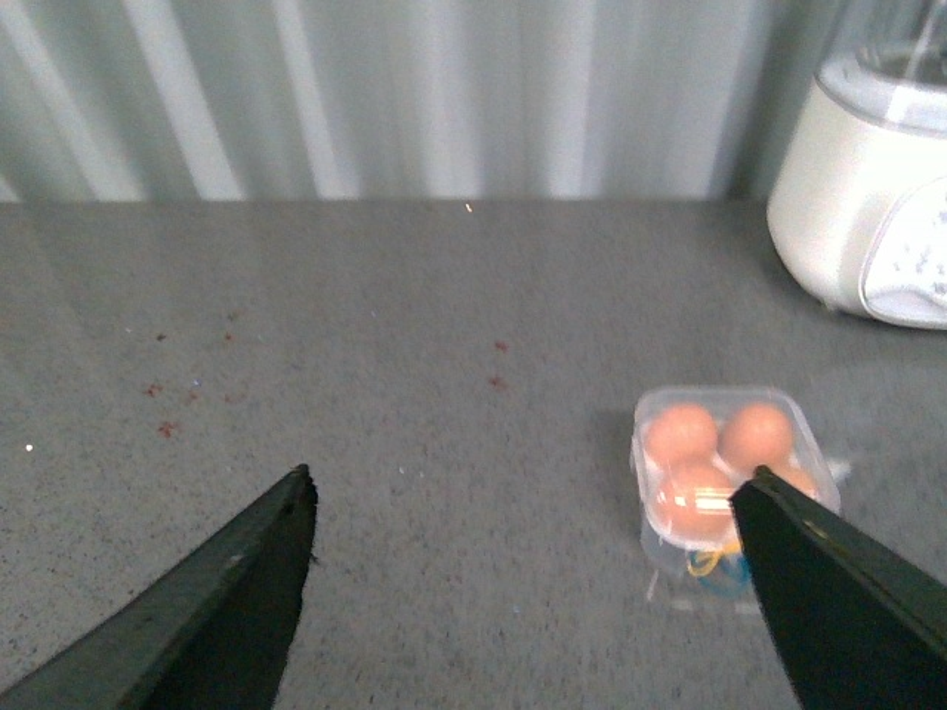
The along-axis distance from the fingertips to the egg located at 682,432 works out to 205 millimeters.
To be in line with the egg located at 682,432, the fingertips should slide 116 millimeters right.
